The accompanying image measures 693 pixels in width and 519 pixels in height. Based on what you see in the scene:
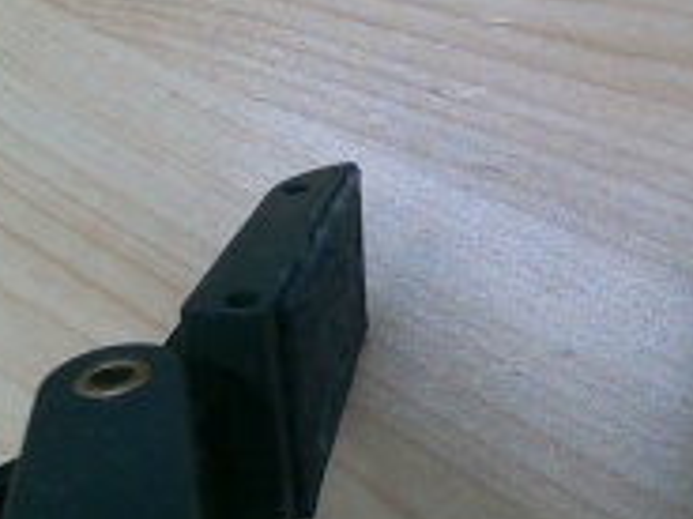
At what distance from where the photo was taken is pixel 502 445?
9.9 centimetres

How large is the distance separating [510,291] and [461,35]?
4.5cm

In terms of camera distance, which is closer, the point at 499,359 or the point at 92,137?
the point at 499,359

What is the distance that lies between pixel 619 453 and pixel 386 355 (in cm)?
3.2

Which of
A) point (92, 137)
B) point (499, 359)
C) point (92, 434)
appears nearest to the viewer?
point (92, 434)

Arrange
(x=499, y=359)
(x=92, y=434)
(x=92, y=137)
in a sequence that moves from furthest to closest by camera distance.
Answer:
(x=92, y=137) > (x=499, y=359) > (x=92, y=434)

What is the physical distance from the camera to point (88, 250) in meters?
0.121

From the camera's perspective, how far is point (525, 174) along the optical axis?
0.115 meters

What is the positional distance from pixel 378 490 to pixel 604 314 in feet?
0.118

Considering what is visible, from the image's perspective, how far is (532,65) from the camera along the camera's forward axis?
0.123 metres

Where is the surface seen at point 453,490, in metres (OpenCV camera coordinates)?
(0.013, 0.027, 0.098)

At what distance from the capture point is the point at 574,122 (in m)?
0.117

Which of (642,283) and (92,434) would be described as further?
(642,283)

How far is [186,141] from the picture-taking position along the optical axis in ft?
0.416

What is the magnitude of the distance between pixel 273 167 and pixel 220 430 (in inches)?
2.30

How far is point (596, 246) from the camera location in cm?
10.8

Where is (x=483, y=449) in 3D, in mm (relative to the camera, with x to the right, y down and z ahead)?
(17, 23, 100)

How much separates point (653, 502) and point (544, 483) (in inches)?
0.51

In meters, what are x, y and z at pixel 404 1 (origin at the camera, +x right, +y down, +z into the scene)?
(0.010, -0.042, 0.133)

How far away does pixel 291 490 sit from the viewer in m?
0.073

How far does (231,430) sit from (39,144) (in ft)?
0.251

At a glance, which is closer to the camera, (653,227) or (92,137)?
(653,227)

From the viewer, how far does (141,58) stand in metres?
0.135
